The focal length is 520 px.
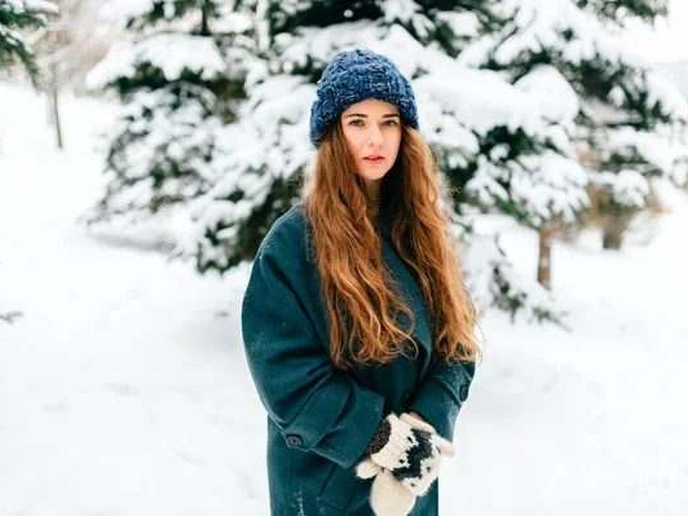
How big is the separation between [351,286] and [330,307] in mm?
86

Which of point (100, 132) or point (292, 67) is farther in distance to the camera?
point (100, 132)

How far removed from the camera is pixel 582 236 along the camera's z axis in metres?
18.5

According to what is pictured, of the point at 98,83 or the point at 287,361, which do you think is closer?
the point at 287,361

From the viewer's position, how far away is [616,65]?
7037 millimetres

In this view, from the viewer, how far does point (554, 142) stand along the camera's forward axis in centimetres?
514

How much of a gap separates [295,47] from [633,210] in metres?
6.15

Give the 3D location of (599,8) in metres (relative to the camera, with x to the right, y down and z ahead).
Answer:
(3.98, -3.89, 8.14)

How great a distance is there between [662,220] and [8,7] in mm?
22860

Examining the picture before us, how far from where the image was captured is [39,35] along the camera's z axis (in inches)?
624

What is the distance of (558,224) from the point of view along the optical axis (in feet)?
27.8

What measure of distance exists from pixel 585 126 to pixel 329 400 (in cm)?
811

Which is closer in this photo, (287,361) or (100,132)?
(287,361)

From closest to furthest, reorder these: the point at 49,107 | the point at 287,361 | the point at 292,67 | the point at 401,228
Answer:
the point at 287,361, the point at 401,228, the point at 292,67, the point at 49,107

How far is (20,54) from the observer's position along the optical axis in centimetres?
304

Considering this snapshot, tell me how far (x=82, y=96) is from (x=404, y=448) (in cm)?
3198

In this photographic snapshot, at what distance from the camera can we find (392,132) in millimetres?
1619

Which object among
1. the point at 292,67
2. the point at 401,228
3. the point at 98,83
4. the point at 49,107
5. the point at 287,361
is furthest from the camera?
the point at 49,107

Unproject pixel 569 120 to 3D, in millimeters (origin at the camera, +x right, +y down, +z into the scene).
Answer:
(2366, -1437, 5479)

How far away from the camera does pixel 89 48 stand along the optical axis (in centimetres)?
2108

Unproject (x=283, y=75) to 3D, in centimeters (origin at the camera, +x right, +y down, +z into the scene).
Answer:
(-55, -167, 478)

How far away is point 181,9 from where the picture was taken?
645 centimetres

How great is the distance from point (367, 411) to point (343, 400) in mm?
84
